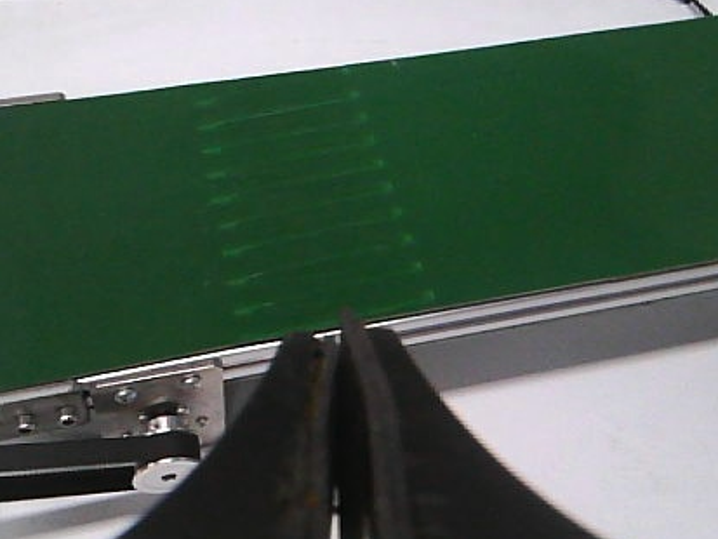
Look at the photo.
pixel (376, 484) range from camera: 0.08 m
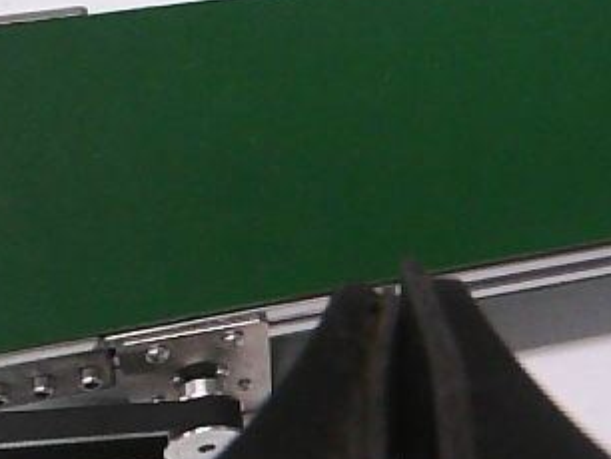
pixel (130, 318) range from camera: 0.33 m
